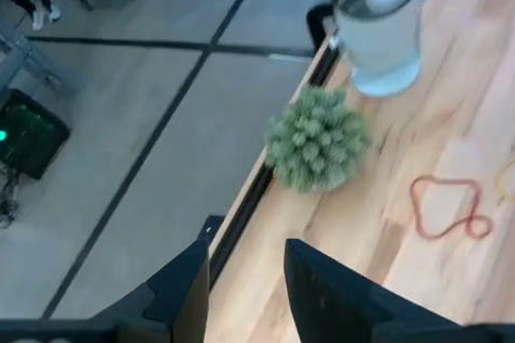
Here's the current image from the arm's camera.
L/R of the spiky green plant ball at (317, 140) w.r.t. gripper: right
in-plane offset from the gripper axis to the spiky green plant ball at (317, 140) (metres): right by 0.118, down by 0.034
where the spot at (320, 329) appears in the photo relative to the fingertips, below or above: below
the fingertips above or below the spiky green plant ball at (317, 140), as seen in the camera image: below
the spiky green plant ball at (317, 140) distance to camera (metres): 0.455
